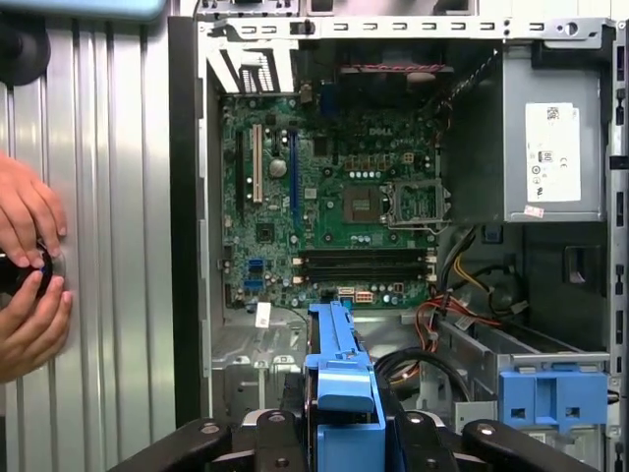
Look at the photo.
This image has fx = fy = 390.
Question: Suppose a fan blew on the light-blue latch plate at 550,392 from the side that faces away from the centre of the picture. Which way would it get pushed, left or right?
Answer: left

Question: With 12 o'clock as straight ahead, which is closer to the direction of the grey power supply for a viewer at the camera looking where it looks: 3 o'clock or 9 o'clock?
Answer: 3 o'clock

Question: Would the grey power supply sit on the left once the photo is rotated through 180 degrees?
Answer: yes

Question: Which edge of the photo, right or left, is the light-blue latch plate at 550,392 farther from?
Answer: left

